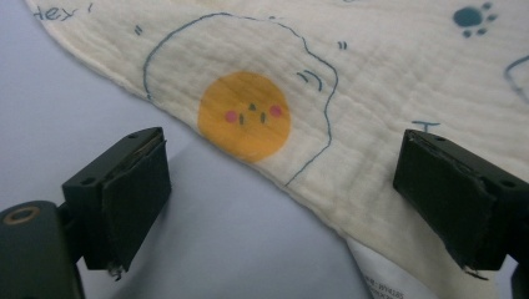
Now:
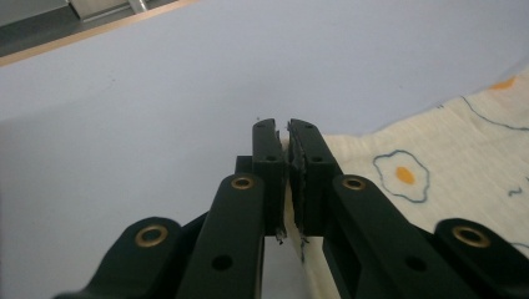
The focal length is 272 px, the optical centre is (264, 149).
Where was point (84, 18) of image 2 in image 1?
out of view
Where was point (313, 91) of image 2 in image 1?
out of view
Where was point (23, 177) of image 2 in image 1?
out of view
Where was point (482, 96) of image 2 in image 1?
out of view
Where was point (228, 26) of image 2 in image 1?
out of view
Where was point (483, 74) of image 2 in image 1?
out of view
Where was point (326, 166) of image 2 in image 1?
on the gripper
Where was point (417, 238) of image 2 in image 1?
on the gripper
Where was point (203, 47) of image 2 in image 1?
out of view
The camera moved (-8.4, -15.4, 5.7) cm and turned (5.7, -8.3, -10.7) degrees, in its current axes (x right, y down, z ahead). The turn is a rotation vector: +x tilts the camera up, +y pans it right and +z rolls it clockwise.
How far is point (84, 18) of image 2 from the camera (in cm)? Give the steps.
Match in image 1: out of view, so can't triangulate
Depth ≈ 119.2 cm
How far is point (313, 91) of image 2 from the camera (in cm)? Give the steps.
Match in image 1: out of view, so can't triangulate
Depth ≈ 16.7 cm
